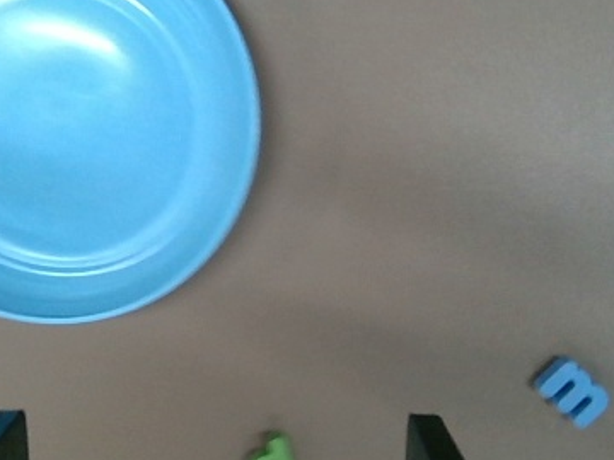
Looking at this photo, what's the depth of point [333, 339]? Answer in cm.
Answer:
Approximately 35.9 centimeters
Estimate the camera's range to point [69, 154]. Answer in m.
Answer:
Approximately 0.319 meters
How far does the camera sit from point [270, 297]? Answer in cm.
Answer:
Approximately 35.1 centimeters
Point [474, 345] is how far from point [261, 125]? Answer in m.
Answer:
Approximately 0.165 meters
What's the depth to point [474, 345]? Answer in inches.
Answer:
Approximately 14.4 inches
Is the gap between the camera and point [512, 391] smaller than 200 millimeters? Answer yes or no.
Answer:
No
